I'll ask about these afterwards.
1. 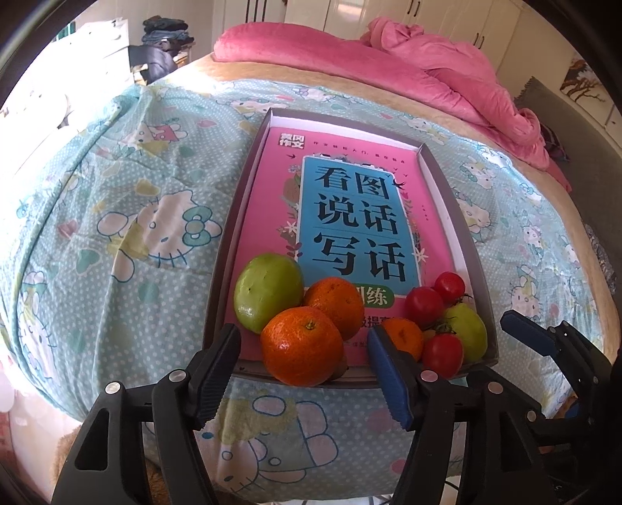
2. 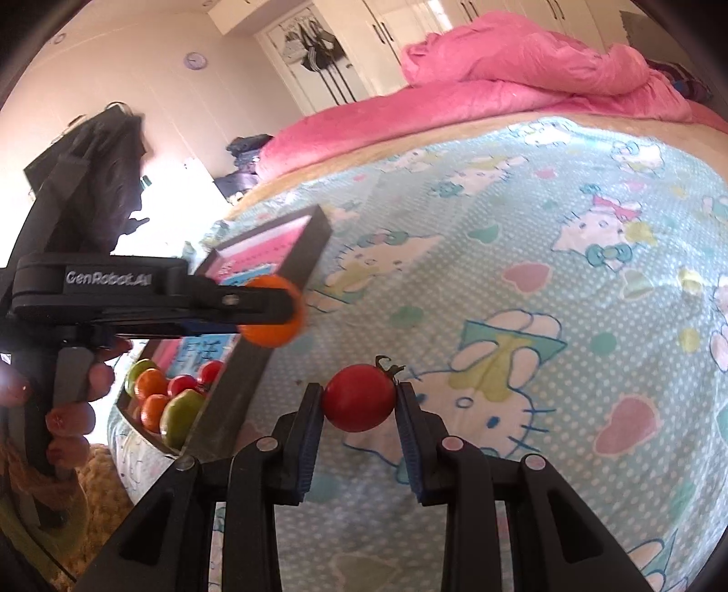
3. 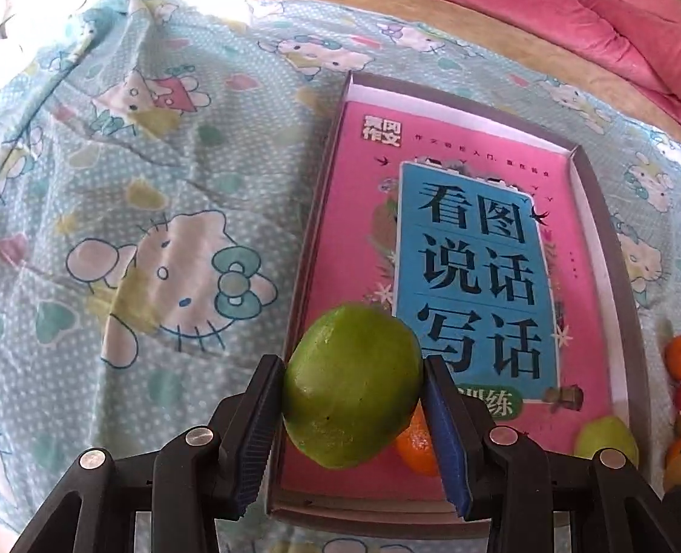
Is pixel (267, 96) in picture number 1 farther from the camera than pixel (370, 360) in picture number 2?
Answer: Yes
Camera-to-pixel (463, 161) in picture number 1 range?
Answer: Approximately 14.8 inches
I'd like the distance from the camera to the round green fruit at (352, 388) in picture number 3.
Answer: Approximately 4.0 inches
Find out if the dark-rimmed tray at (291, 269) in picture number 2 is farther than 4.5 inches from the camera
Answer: Yes
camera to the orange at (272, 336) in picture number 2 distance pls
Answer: Approximately 5.8 inches
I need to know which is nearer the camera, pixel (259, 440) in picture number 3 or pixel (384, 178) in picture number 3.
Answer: Pixel (259, 440) in picture number 3
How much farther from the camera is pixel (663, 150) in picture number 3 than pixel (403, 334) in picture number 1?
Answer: 10.8 inches
